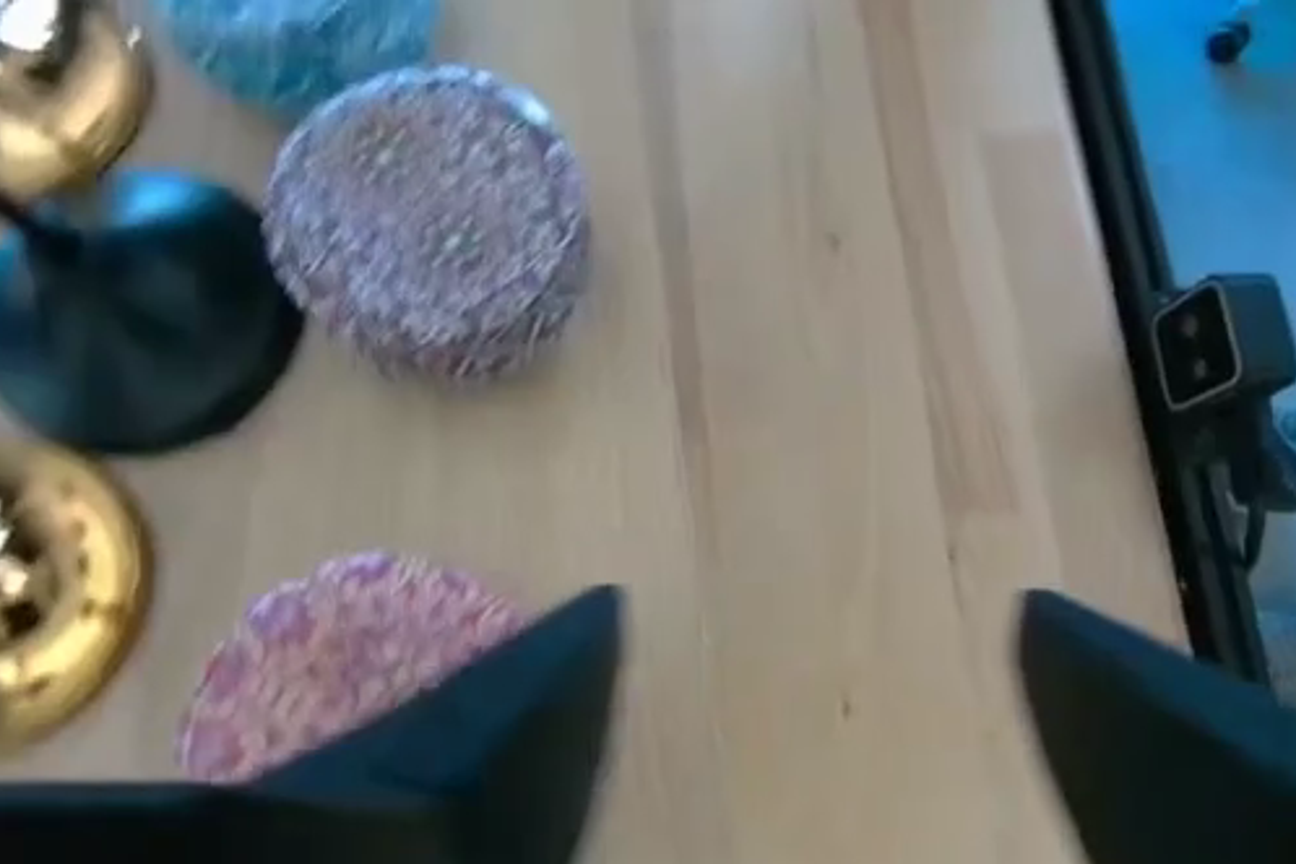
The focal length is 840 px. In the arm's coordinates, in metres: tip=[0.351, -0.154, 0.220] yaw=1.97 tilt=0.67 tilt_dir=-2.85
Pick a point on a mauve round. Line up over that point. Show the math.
Mauve round: pixel (428, 222)
Where the gripper would land: (721, 707)
Gap right in the picture ≈ -0.070 m
Gap up in the picture ≈ 0.085 m
Picture right, in the arm's axes = (cos(yaw), sin(yaw)) = (cos(1.97), sin(1.97)) = (-0.389, 0.921)
Picture up, in the arm's axes = (-sin(yaw), cos(yaw)) = (-0.921, -0.389)
Move = gap right × picture right + gap up × picture up = -0.070 × (-0.389, 0.921) + 0.085 × (-0.921, -0.389) = (-0.051, -0.098) m
Goal = tip + move = (0.351, -0.154) + (-0.051, -0.098) = (0.300, -0.252) m
Distance to move = √((-0.051)² + (-0.098)²) = 0.110 m
Lined up before the move (within 0.02 m)? 0.110 ≥ 0.02, so no
